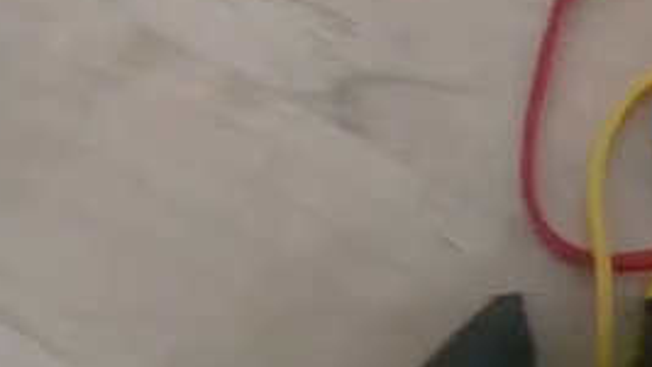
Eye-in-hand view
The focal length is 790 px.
larger camera distance the surface at [589, 211] or the surface at [125, 77]: the surface at [125, 77]
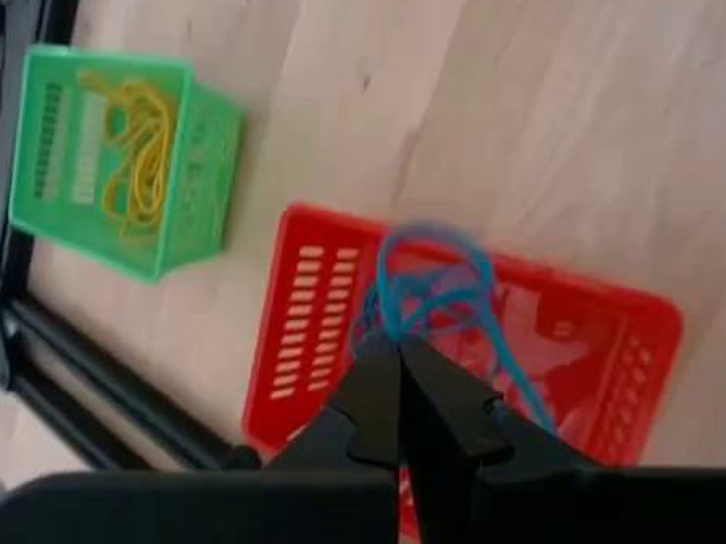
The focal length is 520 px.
larger camera distance the surface at [103, 242] or the red basket located at [305, 327]: the surface at [103, 242]
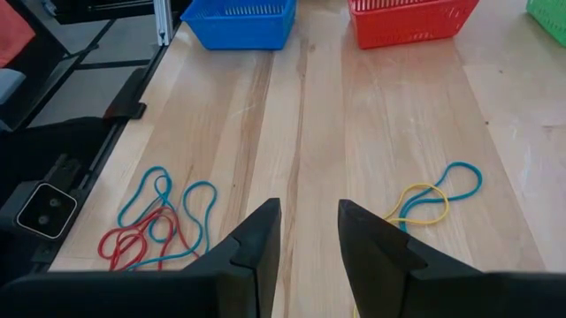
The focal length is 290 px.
larger camera distance the surface at [16, 63] or the surface at [312, 276]: the surface at [16, 63]
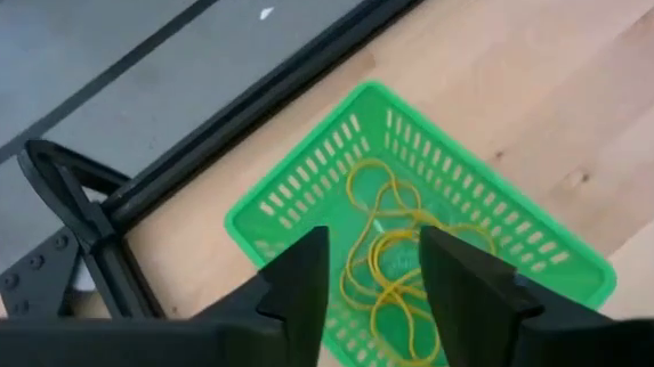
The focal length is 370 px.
larger camera distance the surface at [453, 100] or the green basket located at [432, 147]: the surface at [453, 100]
